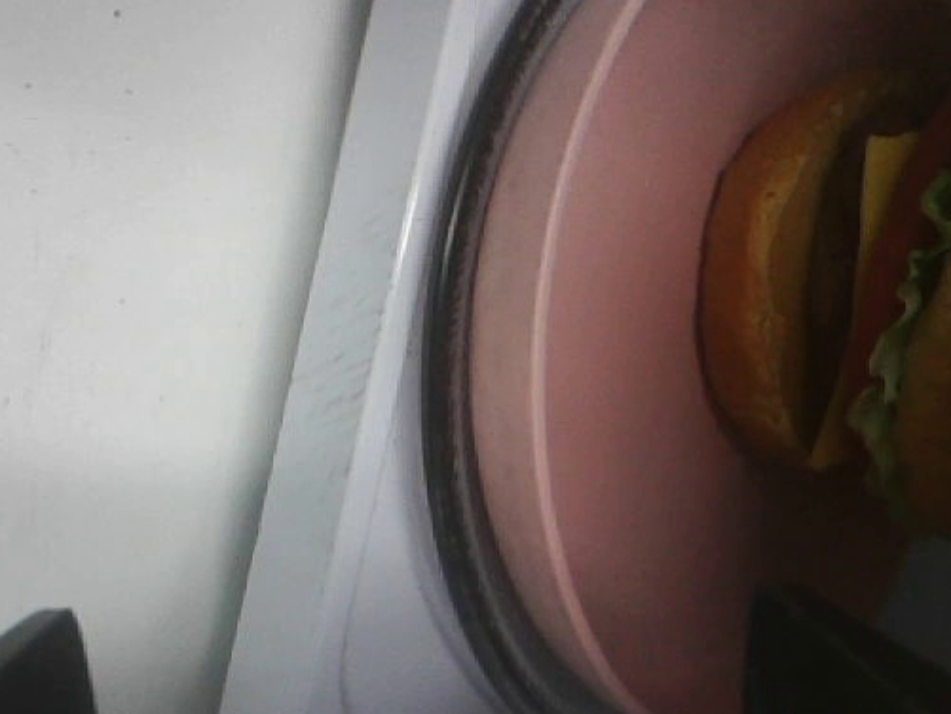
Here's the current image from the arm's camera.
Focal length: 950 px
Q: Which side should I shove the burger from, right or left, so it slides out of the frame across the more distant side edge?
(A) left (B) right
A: B
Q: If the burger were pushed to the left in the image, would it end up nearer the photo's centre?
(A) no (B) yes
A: B
